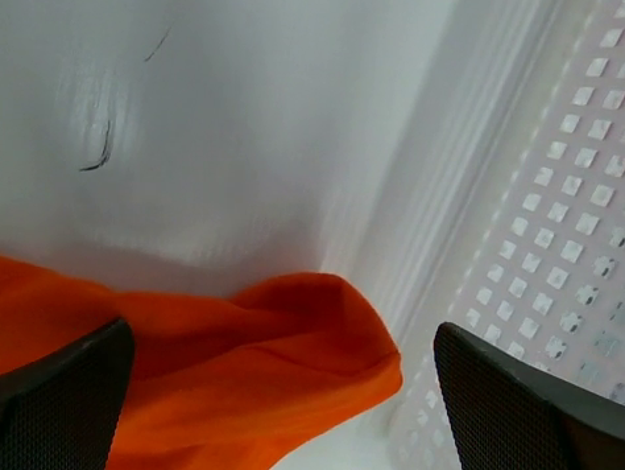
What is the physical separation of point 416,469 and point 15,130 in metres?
0.20

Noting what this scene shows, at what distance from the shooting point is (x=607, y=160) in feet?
0.59

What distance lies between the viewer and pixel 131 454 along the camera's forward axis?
15.6cm

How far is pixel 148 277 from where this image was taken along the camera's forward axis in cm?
15.8

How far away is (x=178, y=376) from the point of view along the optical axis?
148 millimetres

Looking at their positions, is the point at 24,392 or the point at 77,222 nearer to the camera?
the point at 24,392

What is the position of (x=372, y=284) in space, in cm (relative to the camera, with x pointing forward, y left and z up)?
(21.2, -2.4, -2.0)

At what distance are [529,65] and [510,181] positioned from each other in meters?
0.04

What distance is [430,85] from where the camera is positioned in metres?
0.19

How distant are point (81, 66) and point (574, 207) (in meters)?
0.16

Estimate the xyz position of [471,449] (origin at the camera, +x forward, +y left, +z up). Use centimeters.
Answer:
(11.7, -3.6, -4.9)

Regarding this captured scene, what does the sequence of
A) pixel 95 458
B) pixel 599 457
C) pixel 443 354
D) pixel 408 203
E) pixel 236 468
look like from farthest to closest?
1. pixel 408 203
2. pixel 236 468
3. pixel 443 354
4. pixel 95 458
5. pixel 599 457

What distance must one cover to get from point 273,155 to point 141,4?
0.06 metres

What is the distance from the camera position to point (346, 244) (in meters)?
0.20

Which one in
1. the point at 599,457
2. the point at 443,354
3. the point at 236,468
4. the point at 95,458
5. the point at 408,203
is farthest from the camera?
the point at 408,203

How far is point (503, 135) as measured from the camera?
216 mm

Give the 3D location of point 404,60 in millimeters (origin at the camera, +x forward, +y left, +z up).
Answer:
(177, -31, 58)

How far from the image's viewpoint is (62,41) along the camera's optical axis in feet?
0.40

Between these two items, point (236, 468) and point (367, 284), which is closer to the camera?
point (236, 468)

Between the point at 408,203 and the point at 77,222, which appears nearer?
the point at 77,222

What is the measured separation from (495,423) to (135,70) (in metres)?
0.12

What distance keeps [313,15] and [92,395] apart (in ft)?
0.39

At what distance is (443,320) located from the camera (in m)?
0.23
